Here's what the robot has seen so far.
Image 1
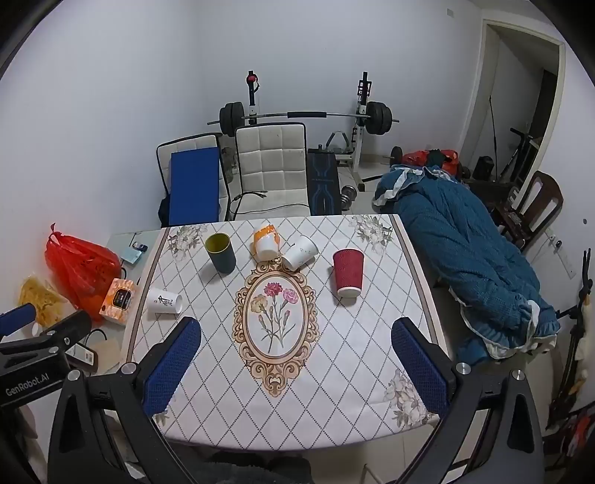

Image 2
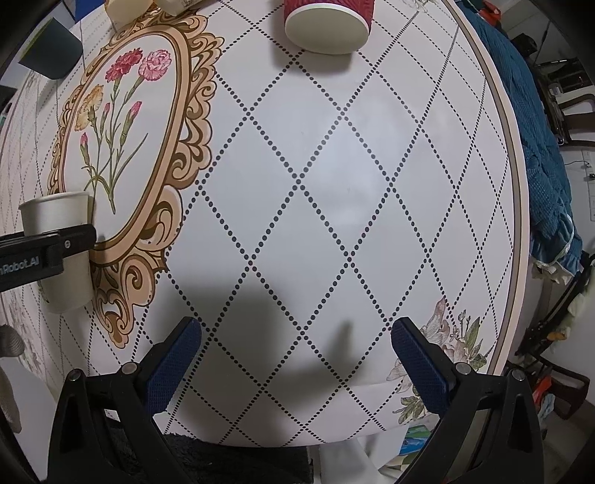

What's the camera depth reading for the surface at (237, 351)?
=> 16.6 cm.
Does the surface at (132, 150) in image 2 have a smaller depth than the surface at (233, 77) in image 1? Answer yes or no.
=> Yes.
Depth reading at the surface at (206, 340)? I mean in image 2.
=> 16.2 cm.
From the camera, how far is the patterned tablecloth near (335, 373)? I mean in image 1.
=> 44.0 cm.
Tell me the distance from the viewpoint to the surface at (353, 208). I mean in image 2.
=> 15.8 cm.
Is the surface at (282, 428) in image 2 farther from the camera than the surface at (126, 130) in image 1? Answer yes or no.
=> No.
